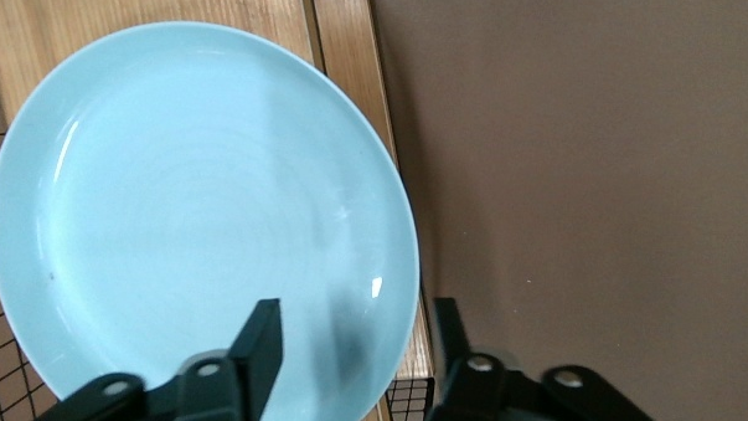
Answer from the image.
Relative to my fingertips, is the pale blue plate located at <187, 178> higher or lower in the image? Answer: Higher
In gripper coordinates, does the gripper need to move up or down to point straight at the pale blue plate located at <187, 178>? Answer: Up
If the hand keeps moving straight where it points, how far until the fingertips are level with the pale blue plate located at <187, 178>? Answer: ~42 millimetres
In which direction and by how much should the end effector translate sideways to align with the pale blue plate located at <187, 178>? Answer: Left 72 millimetres
